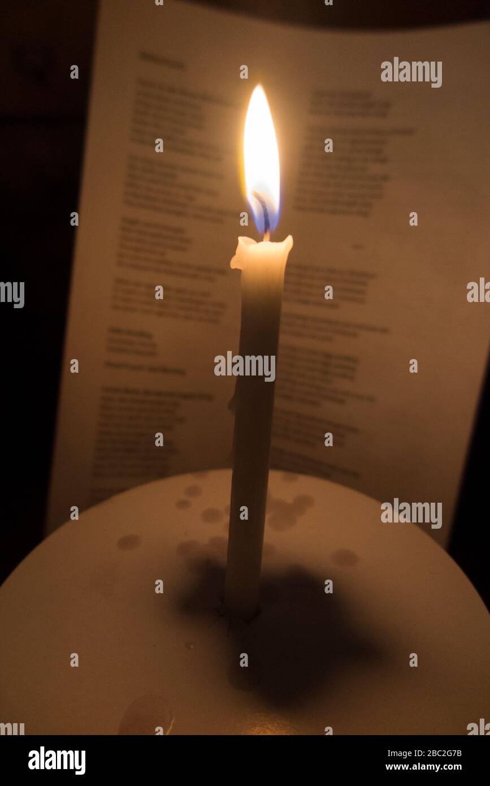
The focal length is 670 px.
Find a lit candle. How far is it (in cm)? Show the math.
Location: (264, 348)
Opposite edges: (244, 616), (264, 93)
Span in the image = √((264 - 244)² + (616 - 93)²) = 523 px
Actual span ≈ 14.6 cm
Distance = focal length · actual span / span in the image = 670 · 14.6 / 523 = 18.7 cm
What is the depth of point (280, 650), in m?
0.189
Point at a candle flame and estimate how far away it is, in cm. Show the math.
Location: (260, 163)
Opposite edges: (257, 85), (267, 236)
Span in the image = √((267 - 257)² + (236 - 85)²) = 151 px
Actual span ≈ 4.3 cm
Distance = focal length · actual span / span in the image = 670 · 4.3 / 151 = 19.1 cm
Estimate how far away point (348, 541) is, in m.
0.231
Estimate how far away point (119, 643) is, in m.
0.188
